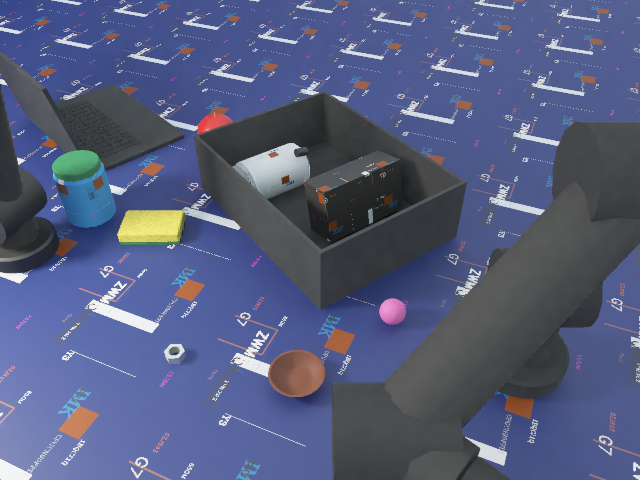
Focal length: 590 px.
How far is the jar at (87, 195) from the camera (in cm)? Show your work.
Physical size ≈ 13.7 cm
Edges: (71, 152), (98, 225)
Apparent size = √((98 - 71)² + (225 - 152)²) = 78 px
Depth = focal length × physical size / apparent size = 590 × 13.7 / 78 = 103.6 cm
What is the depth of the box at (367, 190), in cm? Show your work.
Physical size ≈ 17.7 cm
Edges: (309, 214), (400, 177)
Apparent size = √((400 - 309)² + (214 - 177)²) = 98 px
Depth = focal length × physical size / apparent size = 590 × 17.7 / 98 = 106.6 cm
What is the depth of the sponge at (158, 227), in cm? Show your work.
Physical size ≈ 11.0 cm
Edges: (120, 227), (183, 227)
Apparent size = 183 - 120 = 63 px
Depth = focal length × physical size / apparent size = 590 × 11.0 / 63 = 103.0 cm
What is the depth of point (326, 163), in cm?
122.5
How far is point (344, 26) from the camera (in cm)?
179.0
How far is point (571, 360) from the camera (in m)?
0.848
